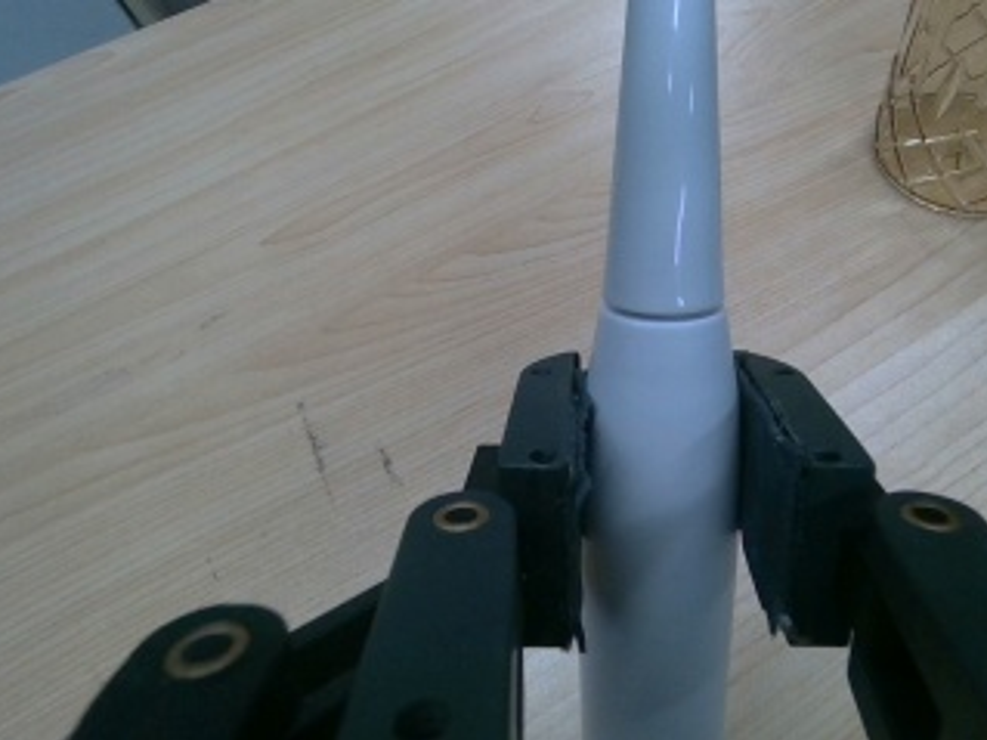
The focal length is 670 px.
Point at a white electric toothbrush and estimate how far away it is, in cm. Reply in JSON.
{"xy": [666, 354], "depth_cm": 8.4}
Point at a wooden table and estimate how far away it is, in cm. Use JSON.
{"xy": [215, 280], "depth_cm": 27.0}
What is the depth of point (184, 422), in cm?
24.1
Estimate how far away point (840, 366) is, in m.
0.23
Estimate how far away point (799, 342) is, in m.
0.24
